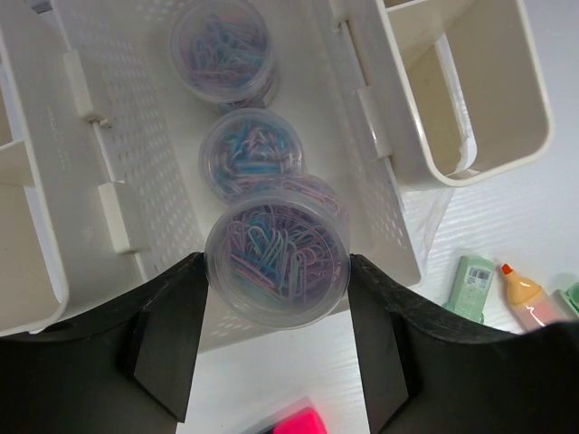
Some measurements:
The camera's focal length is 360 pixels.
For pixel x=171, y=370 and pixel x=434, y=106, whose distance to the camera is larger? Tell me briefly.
That would be pixel x=434, y=106.
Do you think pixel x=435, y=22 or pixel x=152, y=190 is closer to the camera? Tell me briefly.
I'd say pixel x=435, y=22.
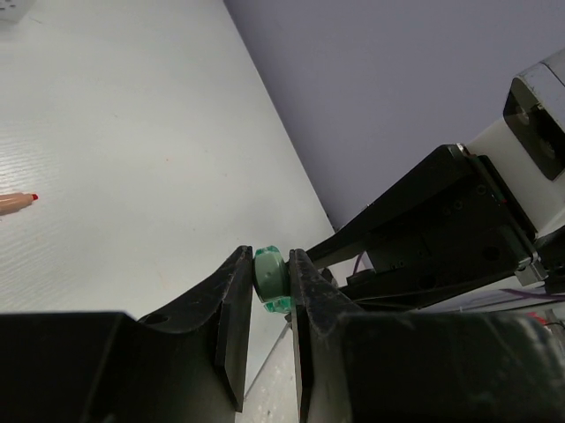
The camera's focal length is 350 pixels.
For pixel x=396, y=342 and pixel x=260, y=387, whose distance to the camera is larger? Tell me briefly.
That would be pixel x=260, y=387.
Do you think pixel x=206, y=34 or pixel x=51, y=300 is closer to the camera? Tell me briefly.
I'd say pixel x=51, y=300.
